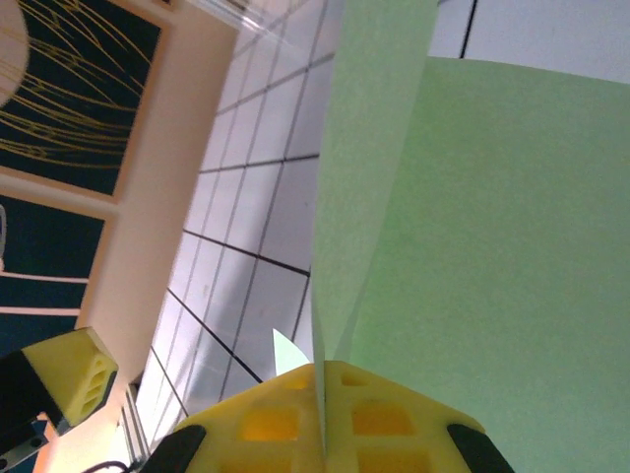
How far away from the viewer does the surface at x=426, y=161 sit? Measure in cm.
17.7
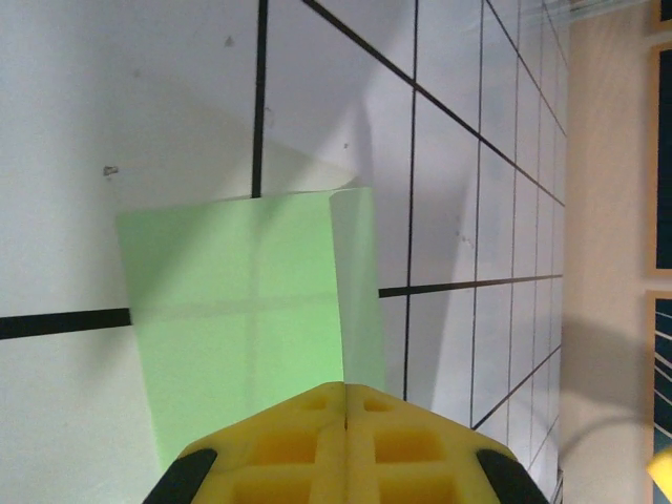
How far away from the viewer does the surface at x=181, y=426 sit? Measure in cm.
10.2
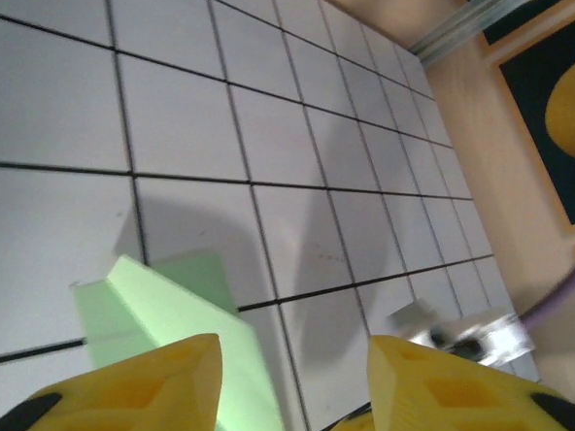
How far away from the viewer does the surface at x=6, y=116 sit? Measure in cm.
21.4
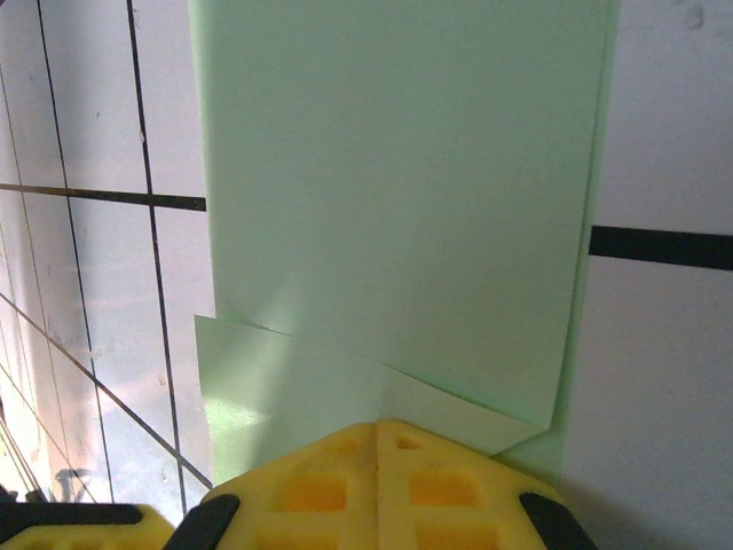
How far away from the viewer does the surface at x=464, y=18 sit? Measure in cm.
6.8
